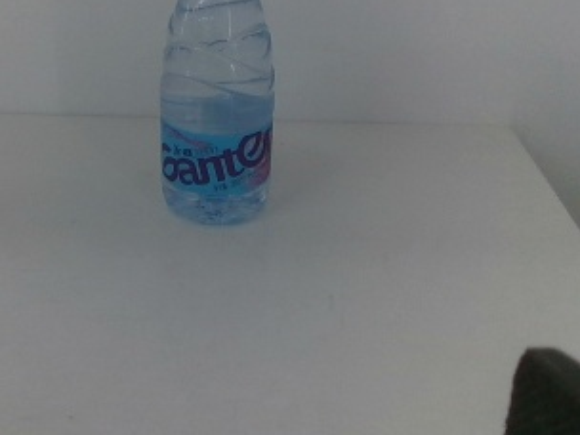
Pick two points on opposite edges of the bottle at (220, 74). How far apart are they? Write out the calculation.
Physical size ≈ 6.3 cm
Edges: (163, 74), (273, 74)
Apparent size = 273 - 163 = 110 px
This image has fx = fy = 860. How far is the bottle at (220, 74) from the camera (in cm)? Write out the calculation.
Depth = focal length × physical size / apparent size = 860 × 6.3 / 110 = 49.3 cm
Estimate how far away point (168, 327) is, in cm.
42.6
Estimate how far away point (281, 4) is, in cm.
60.9
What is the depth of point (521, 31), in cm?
61.2
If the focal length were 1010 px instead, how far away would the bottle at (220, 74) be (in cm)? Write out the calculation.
Depth = focal length × physical size / apparent size = 1010 × 6.3 / 110 = 57.8 cm
